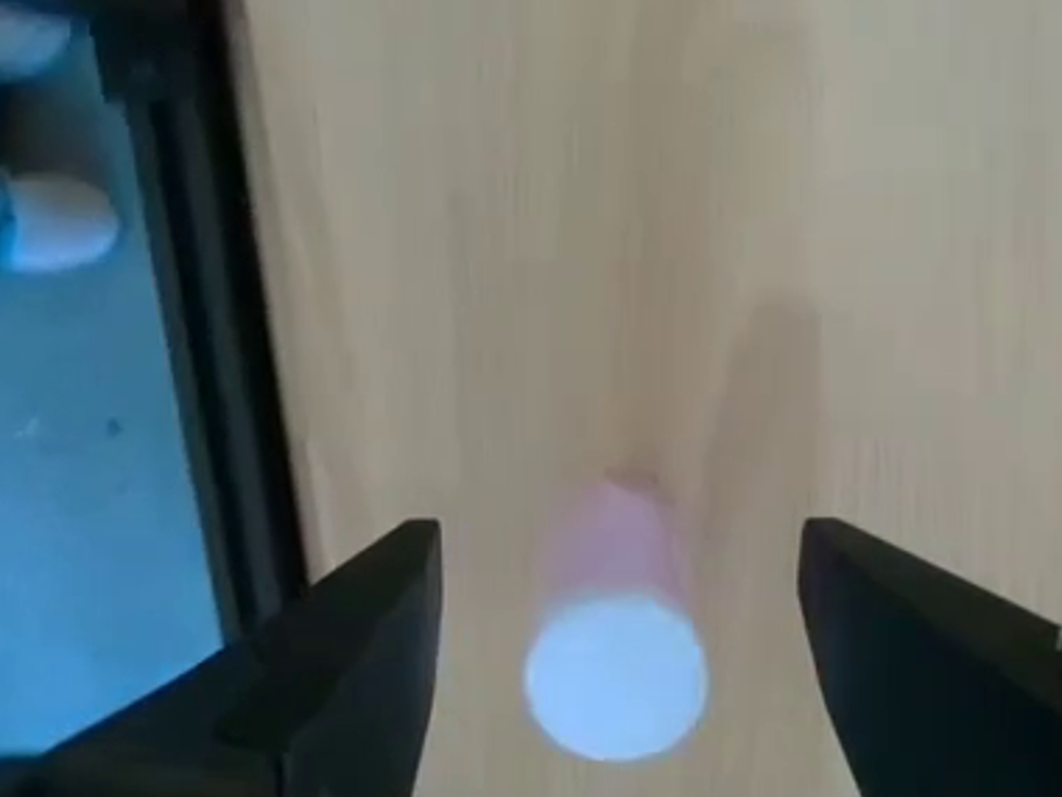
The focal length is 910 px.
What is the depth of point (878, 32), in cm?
16.2
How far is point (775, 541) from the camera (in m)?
0.189
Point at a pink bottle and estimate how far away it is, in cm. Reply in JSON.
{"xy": [616, 636], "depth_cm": 13.0}
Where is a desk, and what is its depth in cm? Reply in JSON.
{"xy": [1007, 236], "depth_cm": 16.9}
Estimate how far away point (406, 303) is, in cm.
18.2
